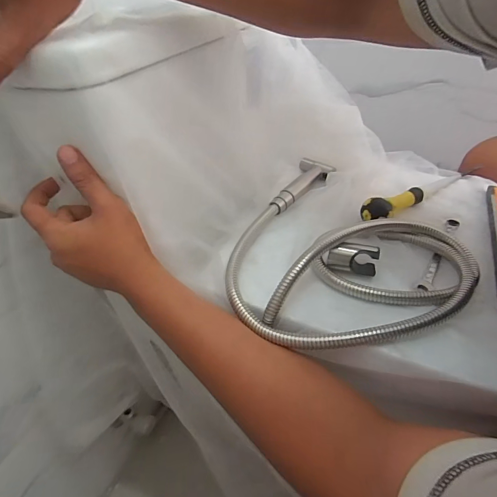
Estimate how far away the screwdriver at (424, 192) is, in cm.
46.7
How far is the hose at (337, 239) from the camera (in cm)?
38.8
